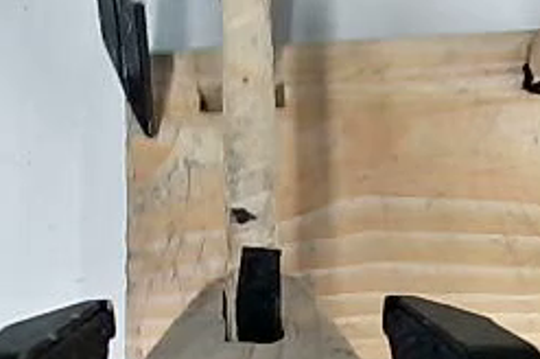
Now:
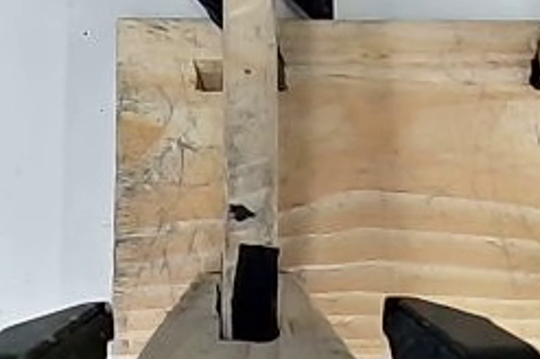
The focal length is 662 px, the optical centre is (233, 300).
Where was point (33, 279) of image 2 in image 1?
[88, 220]
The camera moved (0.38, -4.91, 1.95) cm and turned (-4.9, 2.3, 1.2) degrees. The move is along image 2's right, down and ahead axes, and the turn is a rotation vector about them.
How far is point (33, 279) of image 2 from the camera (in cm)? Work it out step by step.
Match in image 1: (88, 220)
Lens distortion: small
Corrected for the turn = (88, 220) rotated by (4.9, -2.3, -1.2) degrees = (55, 164)
Shift in y = 164 - 279 = -115 px
Pixels from centre = 164 - 300 = -136 px
Depth = (focal length × move down - pixels from centre × move ahead) / shift = (662 × (-4.91) - (-136) × 1.95) / (-115) = (-3250.42 - (-265.2)) / (-115) = -2985.22 / (-115) = 26.0 cm
